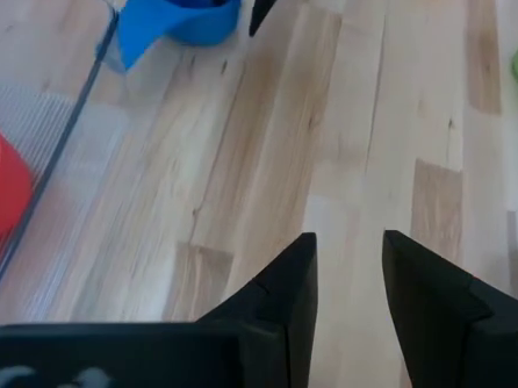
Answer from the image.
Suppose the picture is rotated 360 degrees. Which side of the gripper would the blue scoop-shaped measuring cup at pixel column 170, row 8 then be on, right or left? left
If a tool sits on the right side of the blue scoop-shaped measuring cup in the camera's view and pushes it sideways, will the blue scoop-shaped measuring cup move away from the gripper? yes
